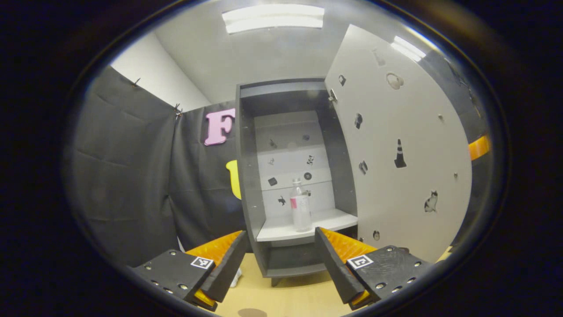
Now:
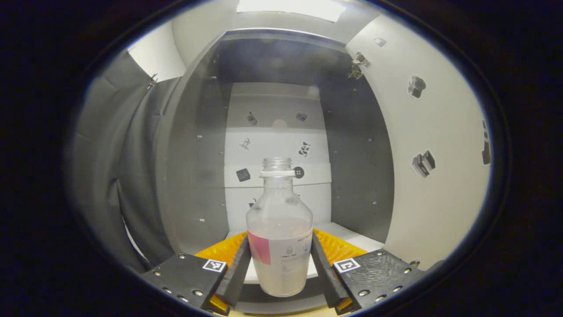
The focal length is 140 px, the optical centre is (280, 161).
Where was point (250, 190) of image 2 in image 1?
[278, 191]
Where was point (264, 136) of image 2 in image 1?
[282, 155]
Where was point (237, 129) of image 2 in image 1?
[264, 152]
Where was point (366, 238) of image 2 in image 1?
[352, 216]
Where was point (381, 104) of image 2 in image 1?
[344, 131]
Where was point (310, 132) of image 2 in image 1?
[313, 147]
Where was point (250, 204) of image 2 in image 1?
[279, 200]
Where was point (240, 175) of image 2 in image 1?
[270, 182]
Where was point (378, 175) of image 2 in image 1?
[350, 174]
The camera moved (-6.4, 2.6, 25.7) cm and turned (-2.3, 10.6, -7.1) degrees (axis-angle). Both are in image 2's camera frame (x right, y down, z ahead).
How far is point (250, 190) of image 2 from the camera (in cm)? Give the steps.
In image 1: (278, 191)
Lens distortion: too large to triangulate
Depth ≈ 44.5 cm
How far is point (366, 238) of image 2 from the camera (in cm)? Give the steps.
In image 1: (352, 216)
Lens distortion: too large to triangulate
Depth ≈ 26.2 cm
